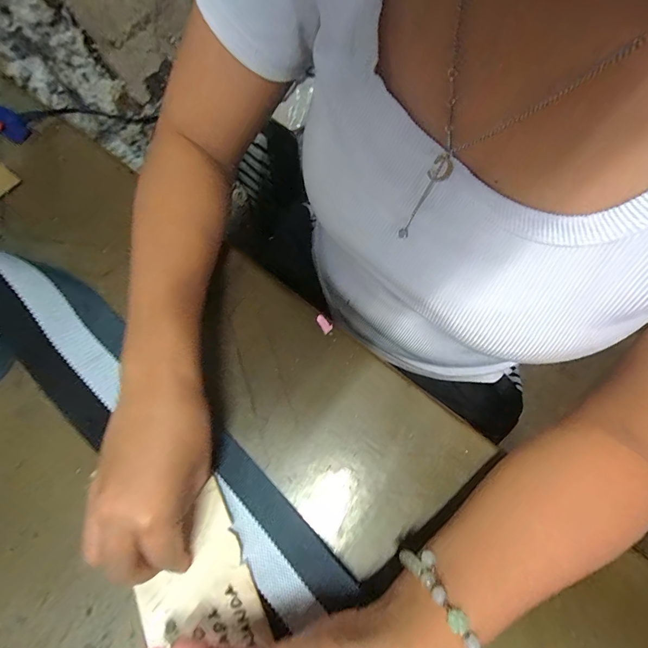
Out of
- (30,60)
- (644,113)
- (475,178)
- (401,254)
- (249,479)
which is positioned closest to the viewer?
(644,113)

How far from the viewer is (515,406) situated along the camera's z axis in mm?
450

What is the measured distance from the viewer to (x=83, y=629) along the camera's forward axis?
9.54 inches

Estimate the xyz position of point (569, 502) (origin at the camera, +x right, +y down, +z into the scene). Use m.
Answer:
(0.145, 0.105, 0.216)

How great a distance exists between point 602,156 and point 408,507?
0.244m

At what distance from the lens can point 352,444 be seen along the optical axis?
288 millimetres

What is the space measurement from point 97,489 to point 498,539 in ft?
0.758

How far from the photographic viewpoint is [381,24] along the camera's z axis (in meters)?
0.177

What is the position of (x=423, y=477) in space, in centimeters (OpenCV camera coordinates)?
(7.6, 11.6, 27.8)

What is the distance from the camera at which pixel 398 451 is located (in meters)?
0.285

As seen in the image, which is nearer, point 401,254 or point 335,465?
point 401,254

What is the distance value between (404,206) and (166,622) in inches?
12.17

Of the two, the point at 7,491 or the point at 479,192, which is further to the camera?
the point at 7,491

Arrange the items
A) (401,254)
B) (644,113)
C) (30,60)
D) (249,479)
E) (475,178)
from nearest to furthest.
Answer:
1. (644,113)
2. (475,178)
3. (401,254)
4. (249,479)
5. (30,60)

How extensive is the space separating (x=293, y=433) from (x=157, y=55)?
1.494 ft

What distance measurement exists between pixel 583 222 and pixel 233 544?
28.3 cm

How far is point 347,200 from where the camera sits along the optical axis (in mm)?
255

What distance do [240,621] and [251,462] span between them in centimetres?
9.8

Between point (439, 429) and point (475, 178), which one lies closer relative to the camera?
point (475, 178)

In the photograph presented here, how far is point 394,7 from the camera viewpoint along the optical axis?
0.172 m

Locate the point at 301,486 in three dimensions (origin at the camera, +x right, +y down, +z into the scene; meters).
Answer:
(-0.017, 0.122, 0.275)

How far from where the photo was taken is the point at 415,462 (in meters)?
0.282

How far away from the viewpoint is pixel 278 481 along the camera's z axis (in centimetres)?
27.4
